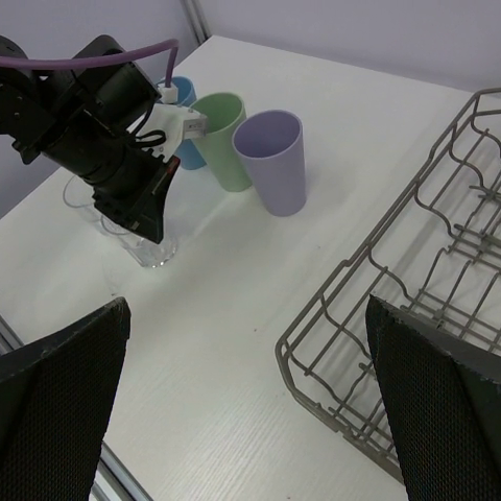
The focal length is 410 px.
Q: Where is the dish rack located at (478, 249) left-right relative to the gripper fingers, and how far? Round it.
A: It comes to 27cm to the right.
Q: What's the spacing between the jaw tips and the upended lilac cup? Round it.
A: Around 43cm, I'd say.
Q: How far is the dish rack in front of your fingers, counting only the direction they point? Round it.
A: The dish rack: 22cm.
